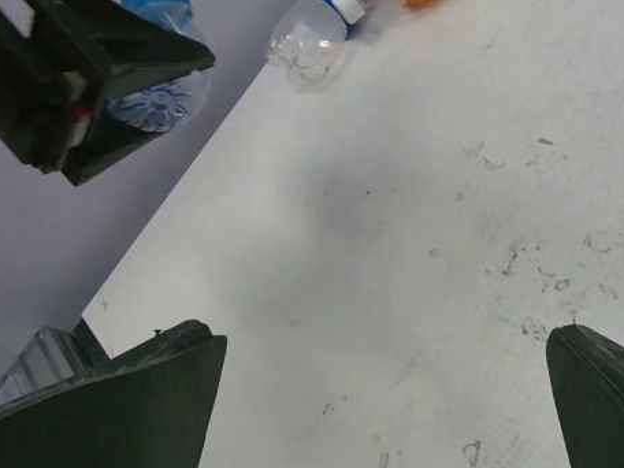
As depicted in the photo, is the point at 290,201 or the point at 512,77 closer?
the point at 512,77

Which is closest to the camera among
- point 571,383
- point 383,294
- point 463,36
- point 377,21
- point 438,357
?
point 571,383

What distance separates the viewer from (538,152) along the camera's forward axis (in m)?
0.397

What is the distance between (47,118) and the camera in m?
0.333

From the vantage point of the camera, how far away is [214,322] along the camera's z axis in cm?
53.0

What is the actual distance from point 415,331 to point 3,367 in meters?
0.520

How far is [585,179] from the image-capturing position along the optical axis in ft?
1.192

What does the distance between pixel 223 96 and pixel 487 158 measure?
398 mm

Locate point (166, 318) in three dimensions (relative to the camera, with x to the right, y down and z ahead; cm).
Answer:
(-13.4, 8.0, 57.8)

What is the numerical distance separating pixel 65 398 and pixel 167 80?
0.926ft

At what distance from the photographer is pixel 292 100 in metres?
0.626

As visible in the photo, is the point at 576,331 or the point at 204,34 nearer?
the point at 576,331

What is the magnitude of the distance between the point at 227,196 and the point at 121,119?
0.730 feet

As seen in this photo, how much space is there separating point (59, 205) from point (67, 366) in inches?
6.65

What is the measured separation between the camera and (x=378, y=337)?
1.336 ft

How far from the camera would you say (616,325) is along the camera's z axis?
1.004ft

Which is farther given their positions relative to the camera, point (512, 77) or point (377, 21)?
point (377, 21)

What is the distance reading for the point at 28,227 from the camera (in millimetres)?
664

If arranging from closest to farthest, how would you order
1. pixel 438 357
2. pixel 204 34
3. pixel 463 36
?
pixel 438 357 < pixel 463 36 < pixel 204 34

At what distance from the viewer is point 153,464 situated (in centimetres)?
11.2

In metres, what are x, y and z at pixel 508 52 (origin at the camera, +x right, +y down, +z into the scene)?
(0.157, -0.145, 0.463)

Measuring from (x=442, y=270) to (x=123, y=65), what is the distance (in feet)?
0.751

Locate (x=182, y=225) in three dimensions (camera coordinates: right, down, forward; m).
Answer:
(-0.130, -0.009, 0.641)
